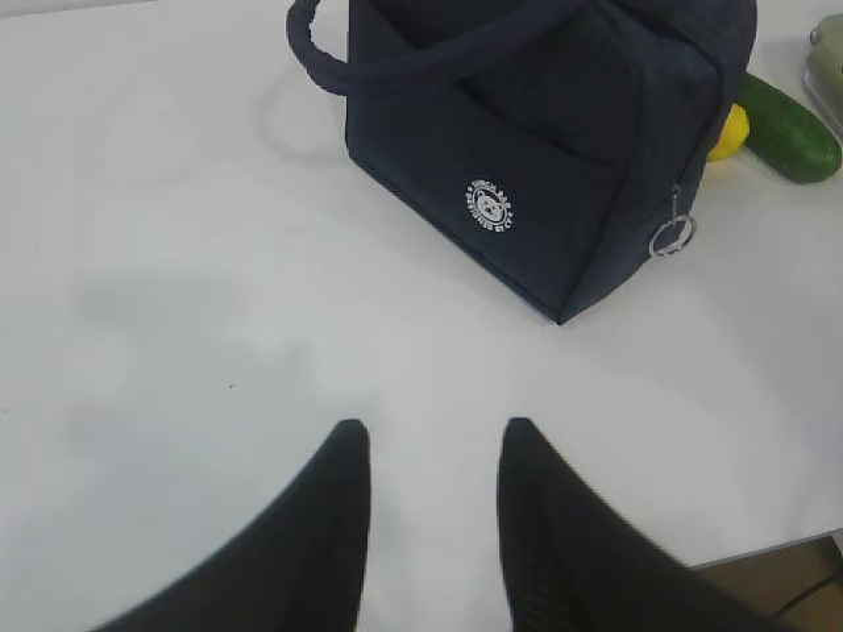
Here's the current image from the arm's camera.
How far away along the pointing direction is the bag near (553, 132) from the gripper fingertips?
The gripper's remaining advance to be level with the bag near (553, 132) is 21.7 centimetres.
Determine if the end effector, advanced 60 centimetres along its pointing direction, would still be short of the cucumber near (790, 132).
no
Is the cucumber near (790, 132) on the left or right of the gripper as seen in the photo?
With respect to the fingers, the cucumber near (790, 132) is located on the right.
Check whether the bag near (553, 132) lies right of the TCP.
yes
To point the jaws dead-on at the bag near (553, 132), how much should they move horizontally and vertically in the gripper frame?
In the end effector's frame, pointing the fingers straight at the bag near (553, 132) calls for a shift of 5.9 centimetres to the right and 3.7 centimetres up.
